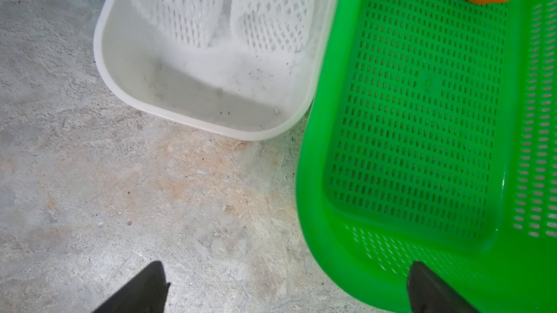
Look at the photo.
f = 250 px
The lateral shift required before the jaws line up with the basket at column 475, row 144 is 8 in right.
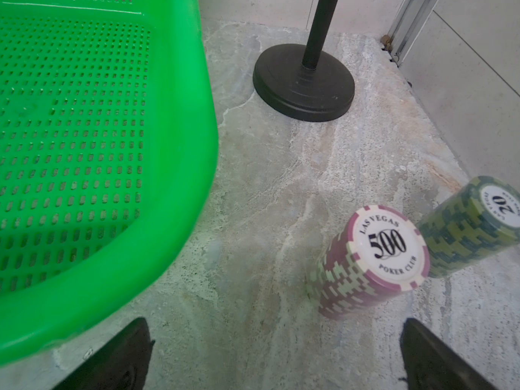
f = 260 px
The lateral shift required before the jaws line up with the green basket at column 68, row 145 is 6 in left.
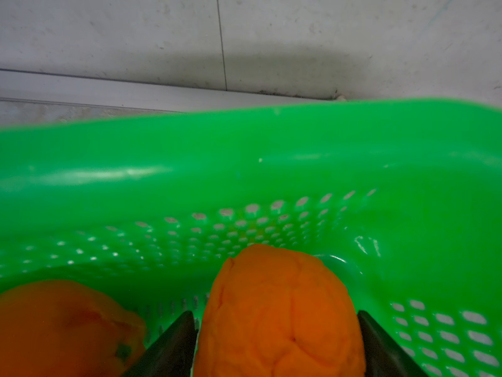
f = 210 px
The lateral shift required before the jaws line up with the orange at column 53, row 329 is 3 in left.
